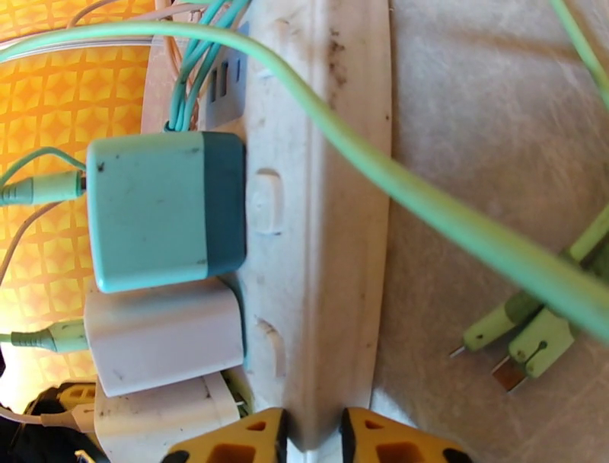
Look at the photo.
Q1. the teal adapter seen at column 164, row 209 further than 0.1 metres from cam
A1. nope

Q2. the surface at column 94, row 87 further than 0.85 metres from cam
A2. nope

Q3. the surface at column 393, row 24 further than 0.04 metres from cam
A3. yep

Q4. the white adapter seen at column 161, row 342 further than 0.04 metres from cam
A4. yep

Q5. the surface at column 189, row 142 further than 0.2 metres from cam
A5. nope

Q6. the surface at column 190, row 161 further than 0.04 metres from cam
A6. yep

